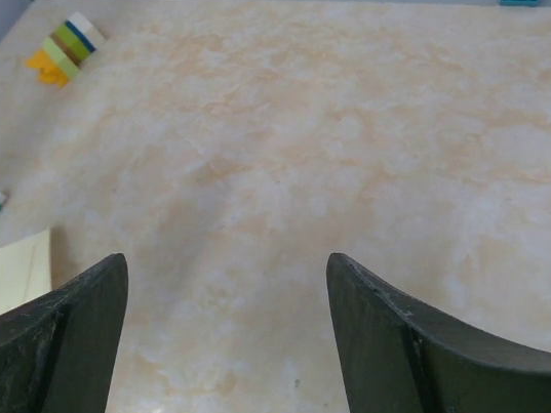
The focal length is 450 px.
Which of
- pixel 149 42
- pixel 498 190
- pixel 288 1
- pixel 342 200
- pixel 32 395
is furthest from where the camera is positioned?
pixel 149 42

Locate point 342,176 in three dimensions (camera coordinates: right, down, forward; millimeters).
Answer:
(59, -27, 409)

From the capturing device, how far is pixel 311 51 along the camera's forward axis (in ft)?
1.62

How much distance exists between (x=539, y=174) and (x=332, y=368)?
218mm

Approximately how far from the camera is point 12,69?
688 millimetres

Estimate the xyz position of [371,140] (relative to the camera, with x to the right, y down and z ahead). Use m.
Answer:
(0.088, -0.061, 0.417)

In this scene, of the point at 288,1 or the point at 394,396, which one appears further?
the point at 288,1

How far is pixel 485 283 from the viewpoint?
33.3cm

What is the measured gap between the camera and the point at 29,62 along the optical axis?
61.8 centimetres

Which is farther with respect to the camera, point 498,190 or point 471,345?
point 498,190

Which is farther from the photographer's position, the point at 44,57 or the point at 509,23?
the point at 44,57

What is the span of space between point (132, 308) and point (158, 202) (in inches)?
4.48

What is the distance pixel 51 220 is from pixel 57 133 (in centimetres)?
13.9

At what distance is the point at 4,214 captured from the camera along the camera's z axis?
0.53 m

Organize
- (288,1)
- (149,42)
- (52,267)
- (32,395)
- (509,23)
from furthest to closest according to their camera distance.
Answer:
(149,42) → (288,1) → (52,267) → (509,23) → (32,395)

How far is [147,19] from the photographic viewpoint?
2.059ft

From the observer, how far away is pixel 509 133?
38.1 centimetres

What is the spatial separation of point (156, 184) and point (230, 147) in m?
0.09

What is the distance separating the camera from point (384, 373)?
9.7 cm

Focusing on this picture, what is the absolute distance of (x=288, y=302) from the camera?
36.8 centimetres

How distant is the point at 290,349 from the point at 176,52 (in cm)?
40.8

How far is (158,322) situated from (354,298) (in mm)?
314

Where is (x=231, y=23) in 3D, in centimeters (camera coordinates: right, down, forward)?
(-5.8, -23.6, 56.4)
